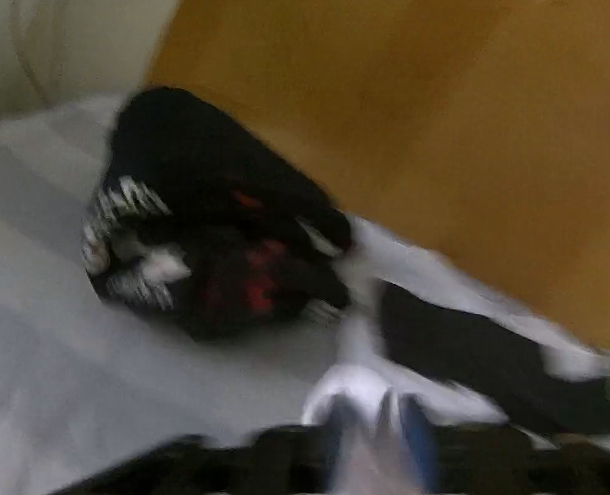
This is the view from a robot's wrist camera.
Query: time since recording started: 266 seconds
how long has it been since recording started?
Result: 266 seconds
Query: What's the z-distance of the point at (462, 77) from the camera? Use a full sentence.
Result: The depth at the point at (462, 77) is 17.8 in.
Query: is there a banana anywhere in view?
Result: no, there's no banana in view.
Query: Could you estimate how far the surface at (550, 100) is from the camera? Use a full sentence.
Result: The depth at the surface at (550, 100) is 17.4 in.
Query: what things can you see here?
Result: a bundled black cloth with white and red markings, another dark strip of something, pale striped fabric, a brown panel and part of the gripper.
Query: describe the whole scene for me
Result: it's a blurry, tilted view of a pale fabric surface with a crumpled black cloth on it that has white and red markings. a plain brown panel fills the upper right, and a long dark item lies near its edge. the gripper shows out of focus along the bottom.
